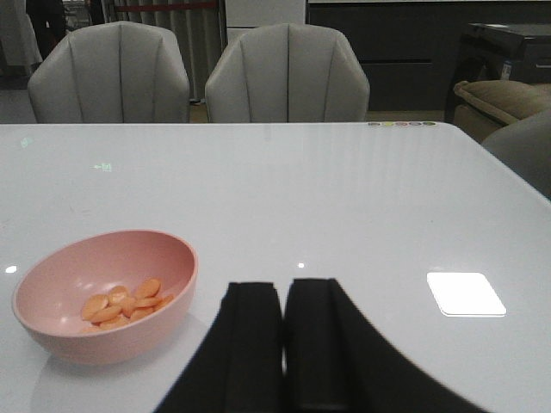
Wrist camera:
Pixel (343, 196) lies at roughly 0.567 meters from the camera.
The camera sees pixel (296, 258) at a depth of 0.439 meters.
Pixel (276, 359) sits 0.078 meters from the camera.
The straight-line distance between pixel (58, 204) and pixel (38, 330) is 0.335 meters.
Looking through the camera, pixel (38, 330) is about 0.265 meters away.
